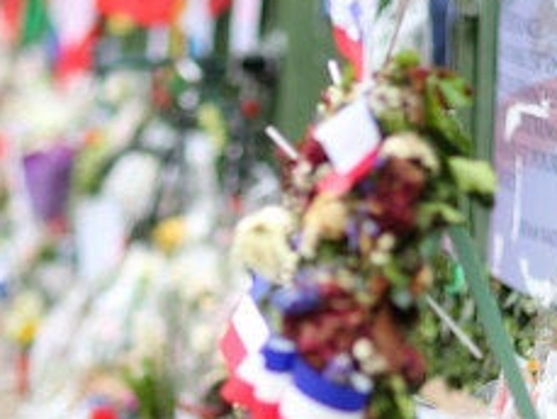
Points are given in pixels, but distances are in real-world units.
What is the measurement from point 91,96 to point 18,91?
3069mm

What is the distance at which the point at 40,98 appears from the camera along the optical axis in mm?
17659

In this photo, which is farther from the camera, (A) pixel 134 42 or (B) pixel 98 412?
(A) pixel 134 42

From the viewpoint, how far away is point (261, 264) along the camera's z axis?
6271 mm

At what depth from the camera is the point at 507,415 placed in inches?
327

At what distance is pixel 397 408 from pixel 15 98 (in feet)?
42.7

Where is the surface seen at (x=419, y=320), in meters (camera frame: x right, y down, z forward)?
(0.21, 0.16, 6.23)

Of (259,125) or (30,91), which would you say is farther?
(30,91)

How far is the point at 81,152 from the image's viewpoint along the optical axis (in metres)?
15.4

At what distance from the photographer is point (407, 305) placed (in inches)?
238

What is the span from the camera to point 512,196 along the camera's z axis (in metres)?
10.5

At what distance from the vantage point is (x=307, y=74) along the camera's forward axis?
1389 centimetres

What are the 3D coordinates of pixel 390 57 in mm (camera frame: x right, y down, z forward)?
(164, -222, 6217)

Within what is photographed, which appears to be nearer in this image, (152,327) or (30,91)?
(152,327)

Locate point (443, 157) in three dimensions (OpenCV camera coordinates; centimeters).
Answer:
(24, -8, 612)

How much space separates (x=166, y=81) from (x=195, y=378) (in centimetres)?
240

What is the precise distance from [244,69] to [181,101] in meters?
0.25

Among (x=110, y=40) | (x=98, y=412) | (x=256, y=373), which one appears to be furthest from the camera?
(x=110, y=40)

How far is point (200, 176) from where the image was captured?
13982mm

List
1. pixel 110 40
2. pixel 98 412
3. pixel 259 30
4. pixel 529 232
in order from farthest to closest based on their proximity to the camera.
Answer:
pixel 110 40 → pixel 259 30 → pixel 98 412 → pixel 529 232

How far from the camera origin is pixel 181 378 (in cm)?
1256

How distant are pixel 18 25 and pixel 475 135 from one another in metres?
9.99

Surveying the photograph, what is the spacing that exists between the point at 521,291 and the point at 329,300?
437 centimetres
